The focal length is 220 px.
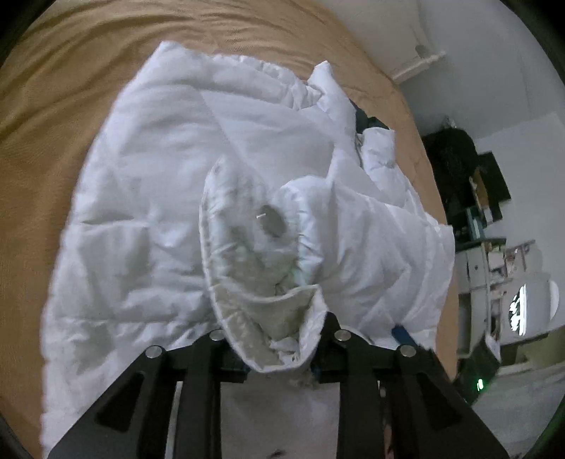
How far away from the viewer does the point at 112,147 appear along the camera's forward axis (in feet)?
0.266

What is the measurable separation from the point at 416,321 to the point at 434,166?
5.239ft

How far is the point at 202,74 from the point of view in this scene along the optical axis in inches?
4.65

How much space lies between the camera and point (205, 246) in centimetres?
9.2

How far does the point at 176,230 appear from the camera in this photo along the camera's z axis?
0.094m

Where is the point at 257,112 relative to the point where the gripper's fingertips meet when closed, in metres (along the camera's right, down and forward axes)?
(-0.014, -0.124, 0.006)

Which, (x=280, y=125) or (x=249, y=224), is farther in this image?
(x=280, y=125)

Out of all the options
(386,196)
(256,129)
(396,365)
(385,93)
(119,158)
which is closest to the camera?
(396,365)

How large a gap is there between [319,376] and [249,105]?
164mm

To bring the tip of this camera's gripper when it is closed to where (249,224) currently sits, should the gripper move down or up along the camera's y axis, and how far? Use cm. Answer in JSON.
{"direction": "up", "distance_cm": 4.1}

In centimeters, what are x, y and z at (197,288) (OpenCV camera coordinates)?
(-3.8, 2.4, 9.6)

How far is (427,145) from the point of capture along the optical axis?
1311 mm

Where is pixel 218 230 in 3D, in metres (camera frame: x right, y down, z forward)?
(-0.027, -0.004, 0.095)

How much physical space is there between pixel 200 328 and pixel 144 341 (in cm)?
3.0

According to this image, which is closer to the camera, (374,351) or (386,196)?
(374,351)

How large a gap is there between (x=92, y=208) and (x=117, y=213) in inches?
0.54

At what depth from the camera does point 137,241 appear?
86 mm

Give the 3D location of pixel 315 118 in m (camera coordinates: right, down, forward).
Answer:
(0.039, -0.124, 0.201)

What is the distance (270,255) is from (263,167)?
58 millimetres

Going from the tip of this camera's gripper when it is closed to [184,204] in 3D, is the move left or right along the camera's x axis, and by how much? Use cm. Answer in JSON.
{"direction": "left", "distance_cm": 4.5}

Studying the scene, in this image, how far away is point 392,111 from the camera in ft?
2.035

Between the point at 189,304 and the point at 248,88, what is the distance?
0.166 meters

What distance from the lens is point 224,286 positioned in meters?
0.089

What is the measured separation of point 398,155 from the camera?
46.7cm

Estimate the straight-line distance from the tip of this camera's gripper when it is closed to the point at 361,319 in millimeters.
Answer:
82

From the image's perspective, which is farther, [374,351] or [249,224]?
[249,224]

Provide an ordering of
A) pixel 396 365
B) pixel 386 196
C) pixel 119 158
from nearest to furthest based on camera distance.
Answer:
pixel 396 365 < pixel 119 158 < pixel 386 196
